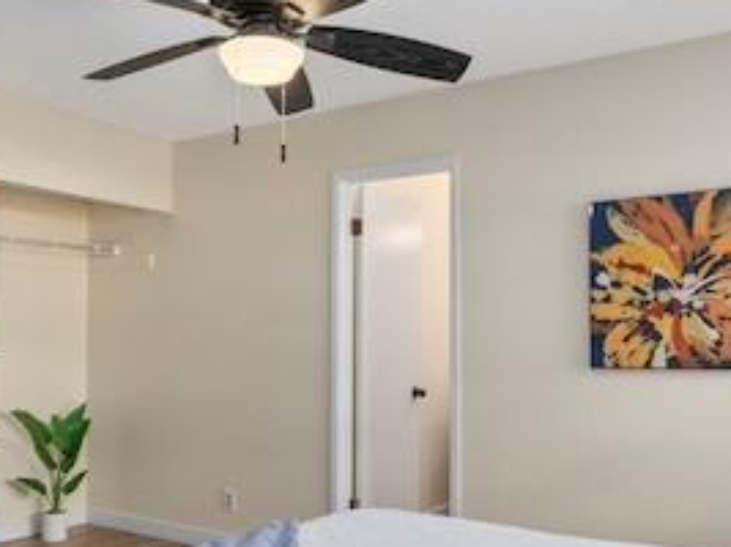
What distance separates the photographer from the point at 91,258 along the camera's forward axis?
5.46 m

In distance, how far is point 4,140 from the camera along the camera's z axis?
13.8ft

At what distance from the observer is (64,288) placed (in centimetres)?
533

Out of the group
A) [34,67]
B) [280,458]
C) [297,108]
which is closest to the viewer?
[297,108]

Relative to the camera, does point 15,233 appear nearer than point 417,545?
No

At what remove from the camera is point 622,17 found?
133 inches

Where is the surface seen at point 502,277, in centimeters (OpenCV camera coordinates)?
(64, 3, 397)

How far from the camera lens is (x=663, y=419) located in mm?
3529

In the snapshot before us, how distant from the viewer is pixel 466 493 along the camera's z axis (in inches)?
156

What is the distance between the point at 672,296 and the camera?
11.6 ft

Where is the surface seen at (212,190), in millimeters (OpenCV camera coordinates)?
(-933, -494, 4987)

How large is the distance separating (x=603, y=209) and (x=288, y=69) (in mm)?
1780

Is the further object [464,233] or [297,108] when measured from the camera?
[464,233]

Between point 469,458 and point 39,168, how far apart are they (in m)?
2.70

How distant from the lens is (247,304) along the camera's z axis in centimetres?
479

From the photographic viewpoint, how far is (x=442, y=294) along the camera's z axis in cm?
558

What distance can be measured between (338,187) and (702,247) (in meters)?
1.87

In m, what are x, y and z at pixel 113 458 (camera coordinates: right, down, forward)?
(-1.65, 1.21, 5.25)

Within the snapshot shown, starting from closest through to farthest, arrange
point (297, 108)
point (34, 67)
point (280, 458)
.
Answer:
point (297, 108)
point (34, 67)
point (280, 458)

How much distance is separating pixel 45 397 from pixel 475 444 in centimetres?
284

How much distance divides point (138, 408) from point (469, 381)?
2.29 metres

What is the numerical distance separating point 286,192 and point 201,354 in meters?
1.11

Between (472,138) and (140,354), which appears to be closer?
(472,138)
